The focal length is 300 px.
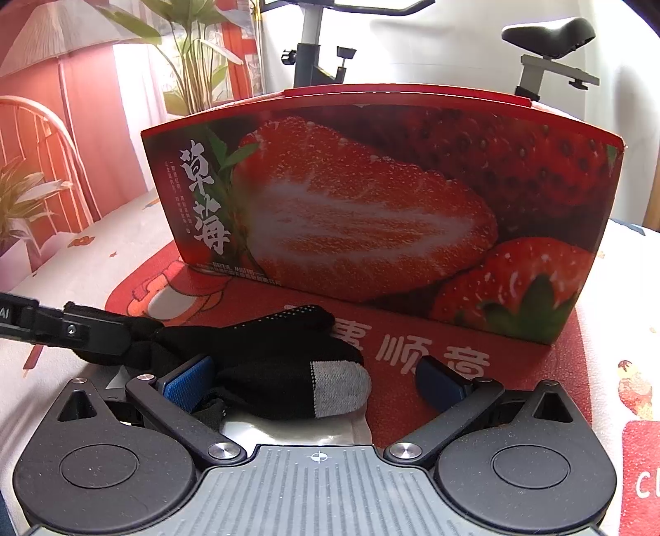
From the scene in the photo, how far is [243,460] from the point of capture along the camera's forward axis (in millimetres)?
55

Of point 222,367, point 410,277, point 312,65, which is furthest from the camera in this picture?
point 312,65

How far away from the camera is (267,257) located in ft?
0.699

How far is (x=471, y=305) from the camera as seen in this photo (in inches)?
6.35

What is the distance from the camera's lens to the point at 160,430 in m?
0.065

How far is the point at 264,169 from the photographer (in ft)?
0.549

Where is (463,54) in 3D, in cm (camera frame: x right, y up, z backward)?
(46.8, 74.3, -68.0)

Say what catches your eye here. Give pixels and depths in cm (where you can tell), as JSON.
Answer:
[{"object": "box", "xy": [391, 205], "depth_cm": 14.7}, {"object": "red curtain", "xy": [83, 144], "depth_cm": 36.3}, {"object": "glove", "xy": [264, 354], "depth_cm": 12.1}, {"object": "exercise bike", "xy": [548, 50]}, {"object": "silver foil sheet", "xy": [297, 431], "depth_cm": 12.0}]

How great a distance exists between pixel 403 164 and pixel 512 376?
12.7cm

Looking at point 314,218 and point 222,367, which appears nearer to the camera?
point 222,367

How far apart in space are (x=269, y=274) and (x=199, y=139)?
0.357 feet

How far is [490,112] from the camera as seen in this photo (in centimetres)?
9.7

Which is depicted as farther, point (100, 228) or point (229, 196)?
point (100, 228)

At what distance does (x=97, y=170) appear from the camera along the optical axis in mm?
407

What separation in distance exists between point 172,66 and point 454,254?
0.638 m

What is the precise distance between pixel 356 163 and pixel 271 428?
12.9 centimetres

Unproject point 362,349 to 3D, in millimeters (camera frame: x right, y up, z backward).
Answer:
(27, -35, -176)

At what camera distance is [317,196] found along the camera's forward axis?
164mm
